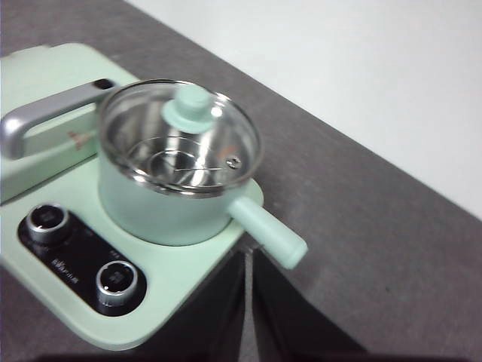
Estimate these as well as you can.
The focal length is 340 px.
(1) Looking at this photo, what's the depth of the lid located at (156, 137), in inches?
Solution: 14.7 inches.
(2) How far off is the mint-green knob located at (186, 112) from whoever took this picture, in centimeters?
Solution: 30.4 centimeters.
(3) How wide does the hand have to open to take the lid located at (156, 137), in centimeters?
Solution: 10.3 centimeters.
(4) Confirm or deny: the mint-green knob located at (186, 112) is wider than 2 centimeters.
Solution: Yes.
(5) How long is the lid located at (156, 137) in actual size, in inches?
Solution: 6.0 inches.
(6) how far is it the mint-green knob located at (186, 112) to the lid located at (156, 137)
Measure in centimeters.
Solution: 8.4 centimeters.
